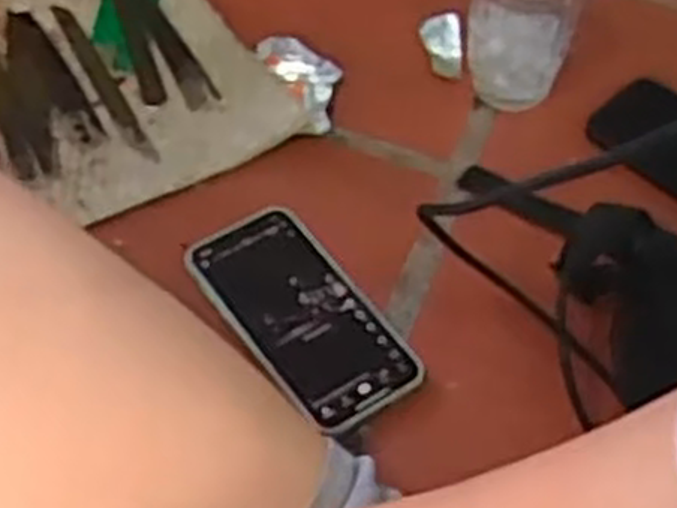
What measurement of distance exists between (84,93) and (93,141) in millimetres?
48

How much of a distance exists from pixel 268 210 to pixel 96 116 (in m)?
0.15

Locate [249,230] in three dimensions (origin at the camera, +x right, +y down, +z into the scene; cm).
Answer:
(-5.8, -1.6, 75.6)

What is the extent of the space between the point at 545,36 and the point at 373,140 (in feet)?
0.47

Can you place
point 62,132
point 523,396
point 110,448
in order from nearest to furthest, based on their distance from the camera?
point 110,448 → point 523,396 → point 62,132

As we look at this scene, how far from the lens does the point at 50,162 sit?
0.79 meters

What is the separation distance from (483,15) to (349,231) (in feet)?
0.61

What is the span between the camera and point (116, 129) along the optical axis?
81.4 centimetres

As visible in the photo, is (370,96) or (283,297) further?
(370,96)

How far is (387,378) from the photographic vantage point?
0.70 m

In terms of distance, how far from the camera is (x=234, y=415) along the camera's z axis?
1.621 feet

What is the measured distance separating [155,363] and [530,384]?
0.997ft

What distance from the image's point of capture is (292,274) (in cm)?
73.7

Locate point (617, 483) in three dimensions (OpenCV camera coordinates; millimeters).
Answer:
(84, 69, 351)

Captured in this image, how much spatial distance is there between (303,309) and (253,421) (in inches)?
8.95

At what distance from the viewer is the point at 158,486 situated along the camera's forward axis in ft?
1.53

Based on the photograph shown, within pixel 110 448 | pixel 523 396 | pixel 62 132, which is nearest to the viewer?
pixel 110 448

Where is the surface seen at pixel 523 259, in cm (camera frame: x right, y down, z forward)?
(11.5, 0.3, 71.7)

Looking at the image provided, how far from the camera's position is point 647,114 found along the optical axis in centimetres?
86.1

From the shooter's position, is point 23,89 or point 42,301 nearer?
point 42,301

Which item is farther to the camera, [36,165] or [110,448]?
[36,165]

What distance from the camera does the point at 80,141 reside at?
804mm

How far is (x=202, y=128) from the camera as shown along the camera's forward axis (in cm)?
81.6
